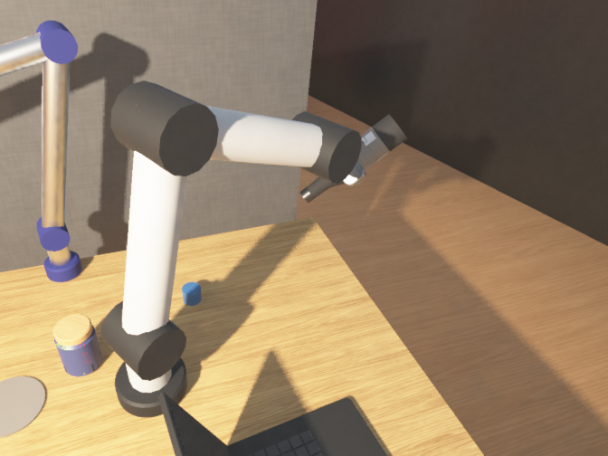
1. Okay, the coaster at <8, 407> versus the spot at <300, 334>: which one's closer to the camera?
coaster at <8, 407>
2. Tell me which of the spot at <459, 261> and the cylinder at <192, 293> sits nearer to the lens.
cylinder at <192, 293>
3. Estimate depth: the jar at <77, 345>. Use millimetres. Roughly is fine.
701
4. Please compare the spot at <105, 347> and the spot at <123, 394> and say which is nearer to the camera.
spot at <123, 394>
